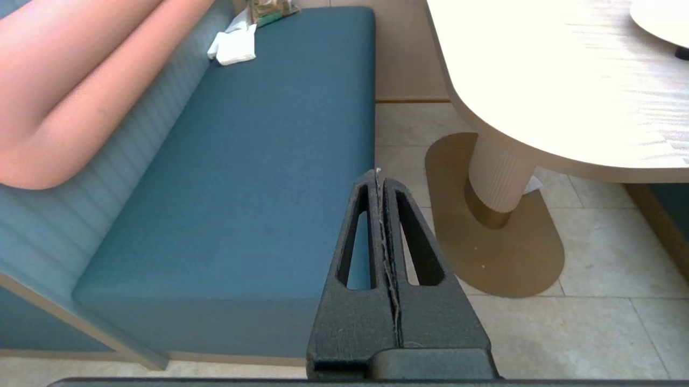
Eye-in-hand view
Q: What depth would a depth sensor at the camera report for the surface at (x=48, y=261)? Answer in a sentence.
A: I'd say 564 mm.
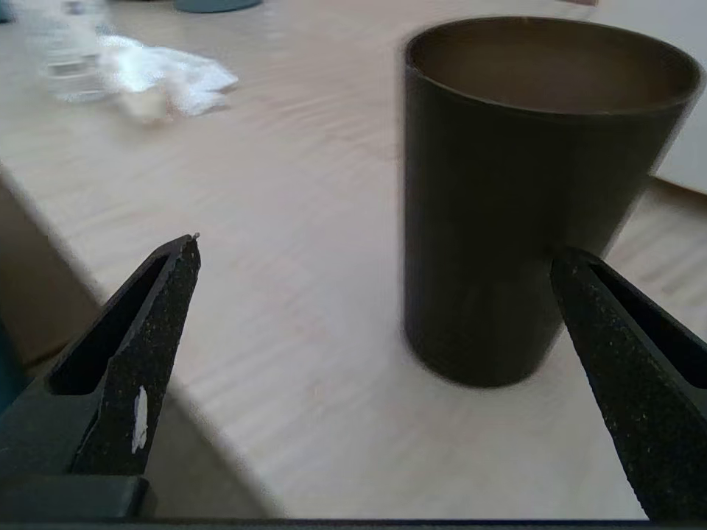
Q: What depth would a depth sensor at the camera report for the surface at (x=11, y=246)? Answer in a sentence.
A: I'd say 960 mm.
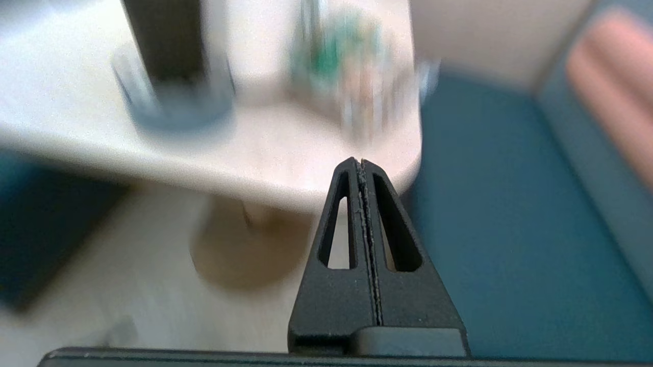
Q: What depth would a depth sensor at the camera report for the surface at (x=273, y=330)? Answer in a sentence.
A: I'd say 958 mm.
